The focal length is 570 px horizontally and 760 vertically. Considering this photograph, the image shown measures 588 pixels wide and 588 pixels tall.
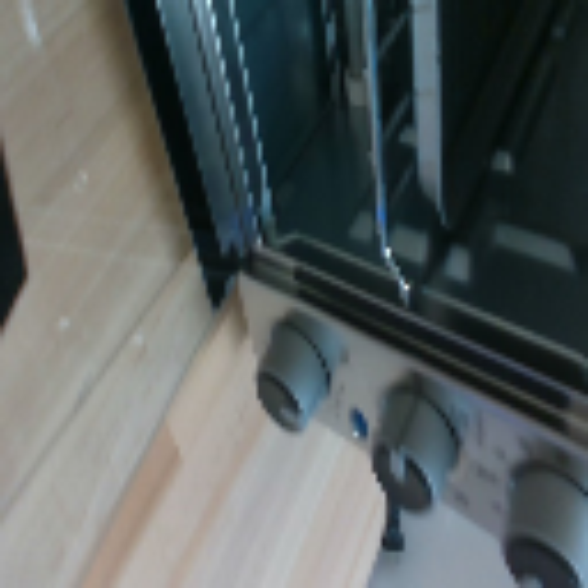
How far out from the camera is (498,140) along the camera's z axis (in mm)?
280

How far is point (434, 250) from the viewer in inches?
9.95

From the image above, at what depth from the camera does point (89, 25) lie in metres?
0.217

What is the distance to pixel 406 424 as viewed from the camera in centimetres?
24.1

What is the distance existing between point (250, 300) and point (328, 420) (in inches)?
2.43

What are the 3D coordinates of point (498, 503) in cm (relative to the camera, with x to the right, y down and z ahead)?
(8.8, 6.8, 24.7)

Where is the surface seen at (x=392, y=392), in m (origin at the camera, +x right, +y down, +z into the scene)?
(0.044, 0.034, 0.255)

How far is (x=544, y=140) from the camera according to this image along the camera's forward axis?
0.915 feet

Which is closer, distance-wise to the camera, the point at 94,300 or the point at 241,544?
the point at 94,300

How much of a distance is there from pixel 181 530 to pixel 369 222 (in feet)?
0.567

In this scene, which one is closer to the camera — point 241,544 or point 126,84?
point 126,84

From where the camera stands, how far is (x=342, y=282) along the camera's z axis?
10.14 inches

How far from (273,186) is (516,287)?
121 millimetres

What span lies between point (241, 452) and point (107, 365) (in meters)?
0.132

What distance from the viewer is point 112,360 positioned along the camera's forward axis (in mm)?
257

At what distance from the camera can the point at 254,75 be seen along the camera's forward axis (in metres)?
0.261

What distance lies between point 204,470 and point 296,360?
3.98 inches

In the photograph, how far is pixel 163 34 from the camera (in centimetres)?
21.7

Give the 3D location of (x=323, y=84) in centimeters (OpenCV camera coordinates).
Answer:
(1.6, -8.5, 31.1)

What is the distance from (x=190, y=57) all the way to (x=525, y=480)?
183 mm
